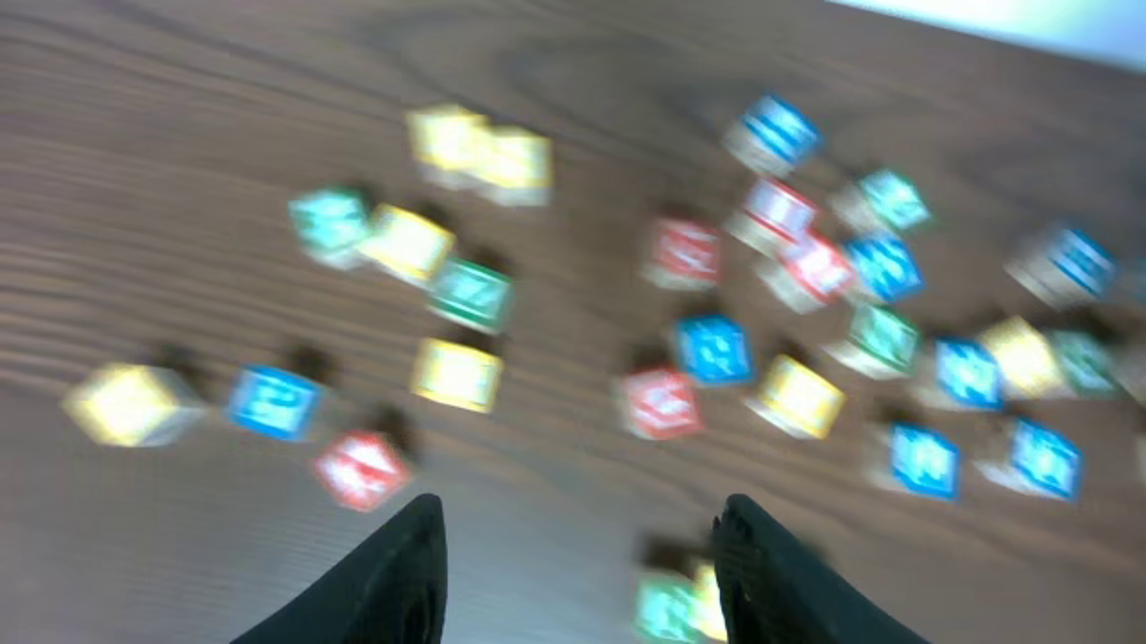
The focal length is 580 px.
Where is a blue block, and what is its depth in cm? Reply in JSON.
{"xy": [276, 396], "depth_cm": 29.0}
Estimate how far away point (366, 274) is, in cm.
33.6
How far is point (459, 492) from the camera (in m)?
0.320
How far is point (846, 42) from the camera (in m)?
0.395
